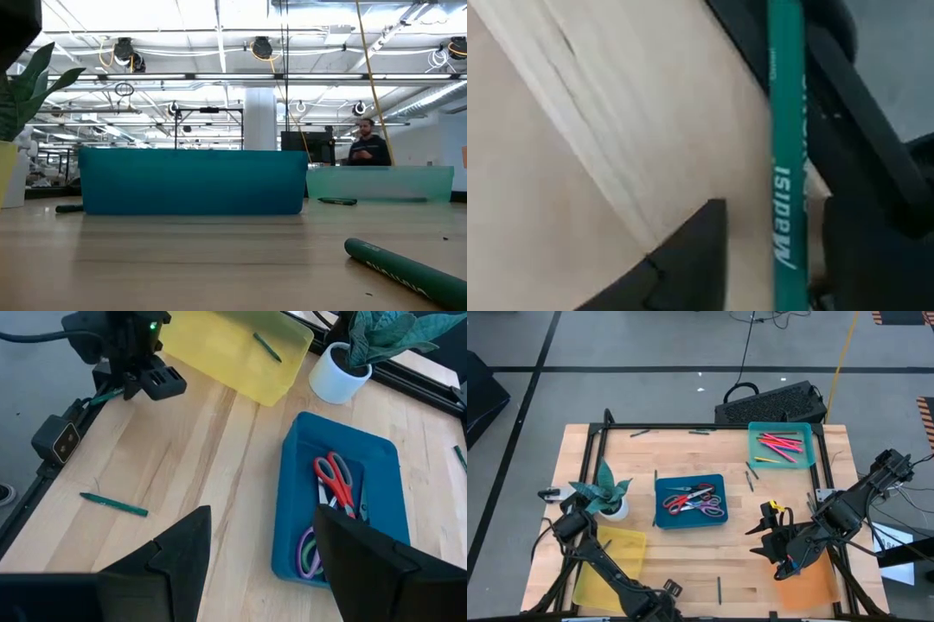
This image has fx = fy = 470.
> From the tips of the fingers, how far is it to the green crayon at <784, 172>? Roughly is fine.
Estimated at 3 cm.
